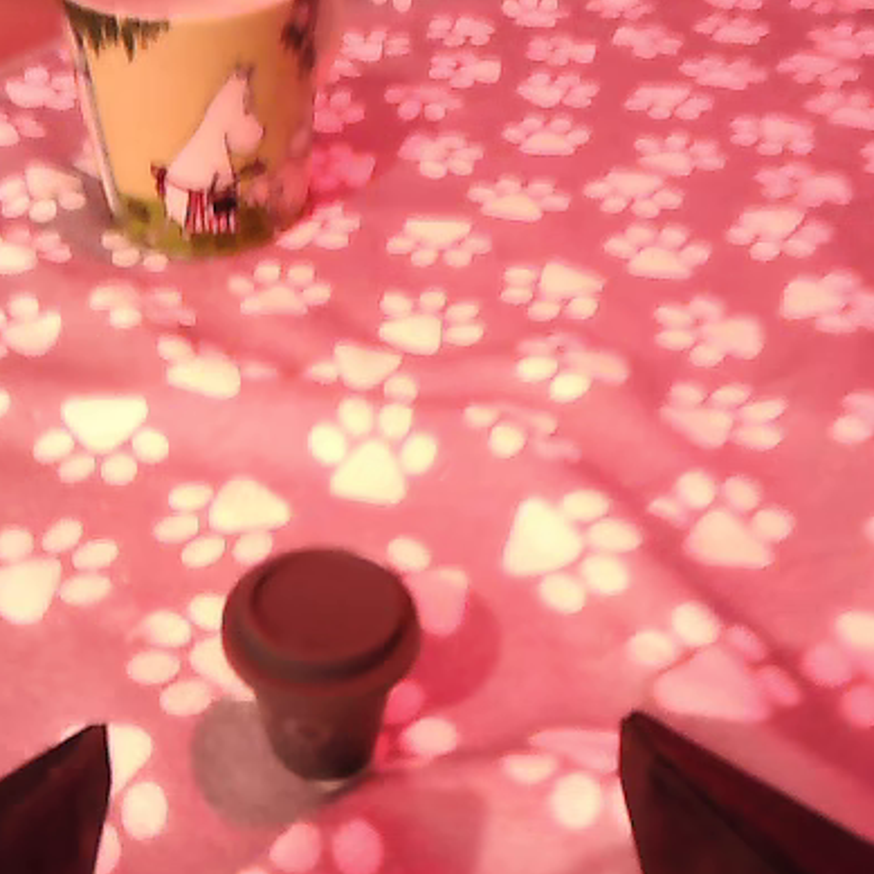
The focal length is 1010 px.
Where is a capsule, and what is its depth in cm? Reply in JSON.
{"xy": [322, 659], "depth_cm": 17.3}
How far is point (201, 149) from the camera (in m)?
0.314
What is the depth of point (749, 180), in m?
0.373
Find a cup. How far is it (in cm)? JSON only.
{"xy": [192, 108], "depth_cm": 30.3}
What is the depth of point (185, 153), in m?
0.315
